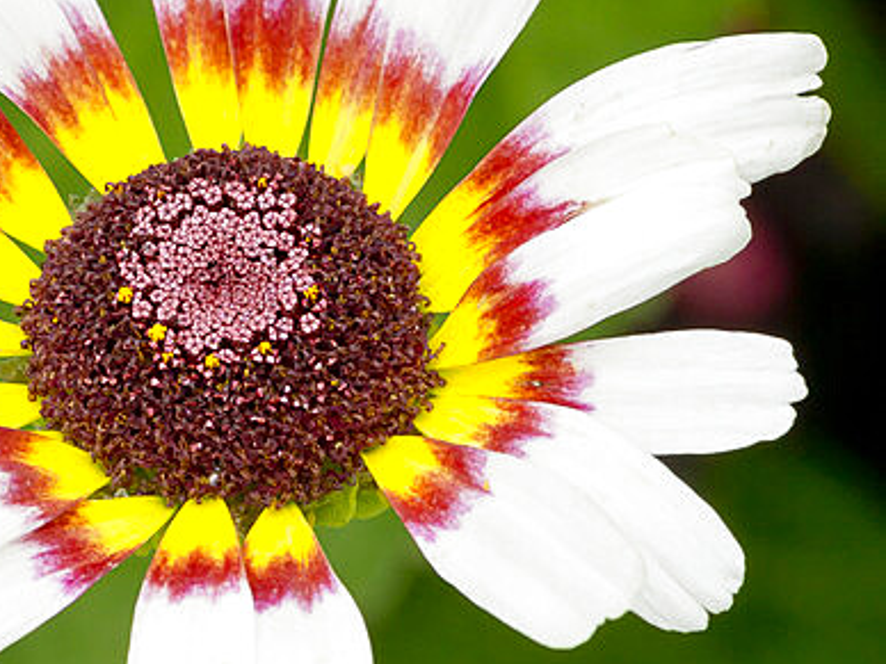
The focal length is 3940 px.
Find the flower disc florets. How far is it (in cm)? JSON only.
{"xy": [229, 329], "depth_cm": 19.6}
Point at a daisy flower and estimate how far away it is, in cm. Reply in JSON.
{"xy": [204, 277], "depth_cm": 19.6}
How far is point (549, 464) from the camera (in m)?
0.179
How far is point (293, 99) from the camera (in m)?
0.207
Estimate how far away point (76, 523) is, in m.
0.188
